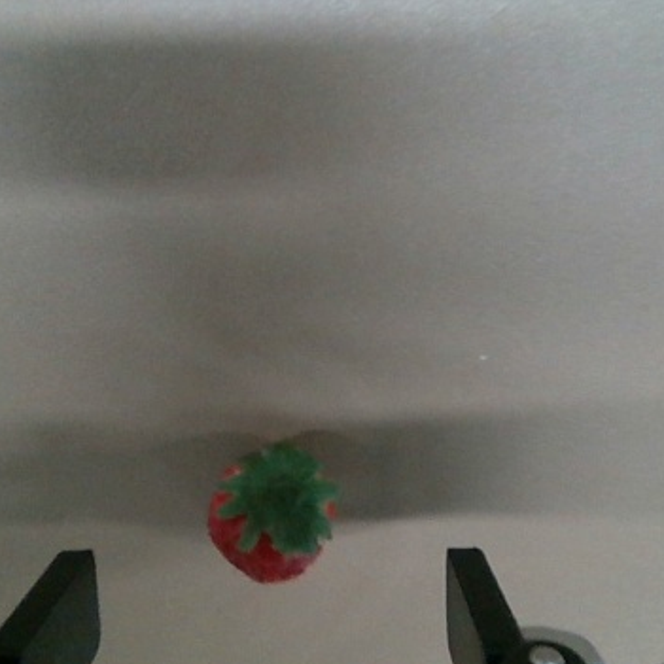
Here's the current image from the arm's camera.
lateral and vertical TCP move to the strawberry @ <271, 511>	left: 0.1 centimetres / up: 0.6 centimetres
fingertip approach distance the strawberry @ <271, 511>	1.7 centimetres
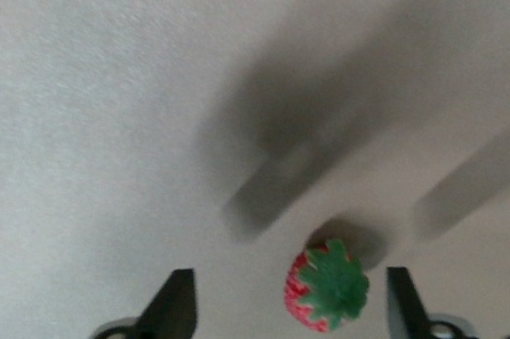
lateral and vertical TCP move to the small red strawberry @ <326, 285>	right: 1.3 centimetres / down: 0.1 centimetres
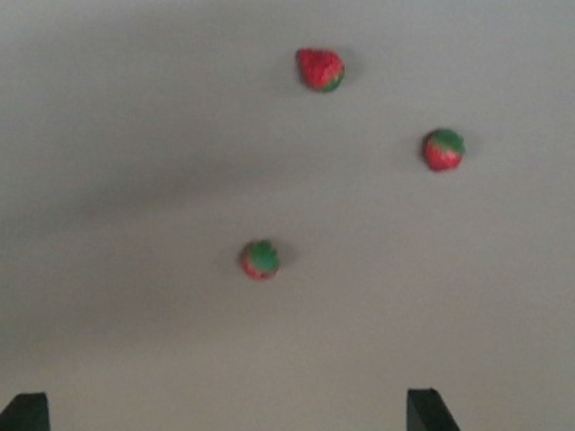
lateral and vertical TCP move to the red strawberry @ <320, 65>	right: 5.2 centimetres / up: 10.9 centimetres
